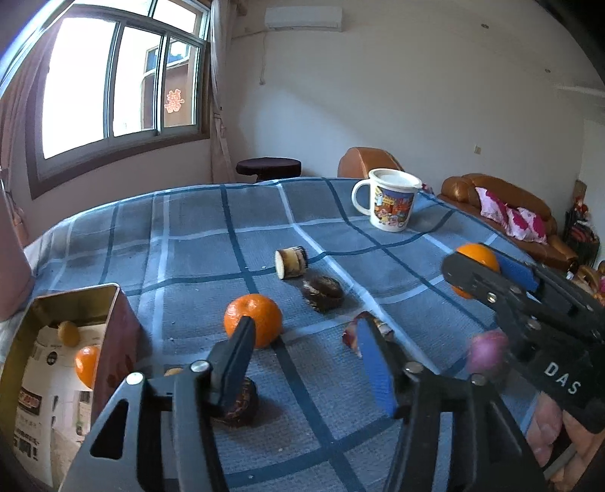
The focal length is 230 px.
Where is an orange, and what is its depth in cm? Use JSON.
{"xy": [257, 306], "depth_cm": 17.7}
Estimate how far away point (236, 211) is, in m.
0.37
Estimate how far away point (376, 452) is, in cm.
10.8
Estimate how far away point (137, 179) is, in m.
1.18
